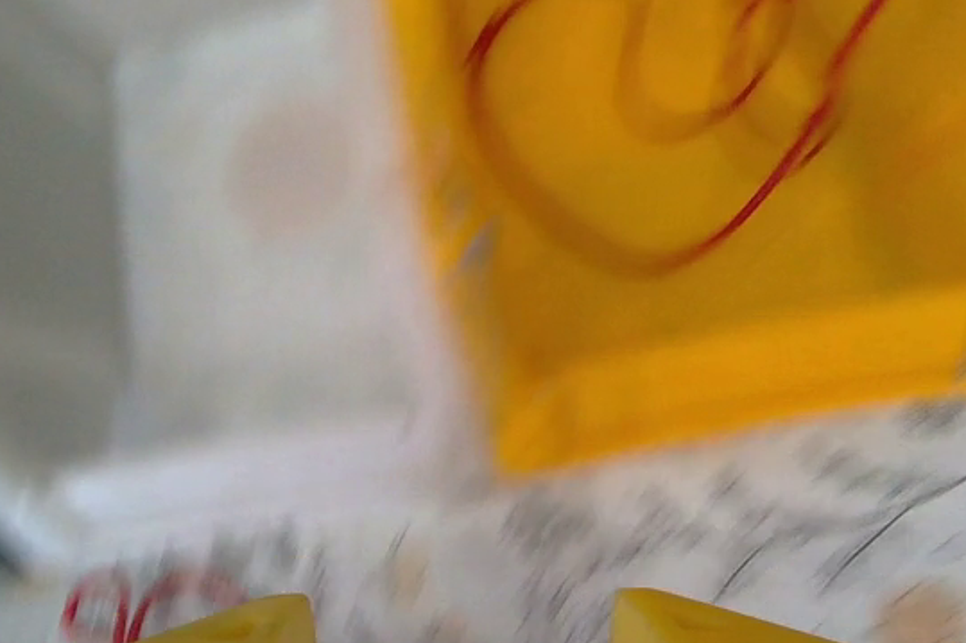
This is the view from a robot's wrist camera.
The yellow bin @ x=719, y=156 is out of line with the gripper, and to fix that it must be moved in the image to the left.
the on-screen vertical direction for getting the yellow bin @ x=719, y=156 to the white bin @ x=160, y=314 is down
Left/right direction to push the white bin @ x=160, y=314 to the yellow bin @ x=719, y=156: right.
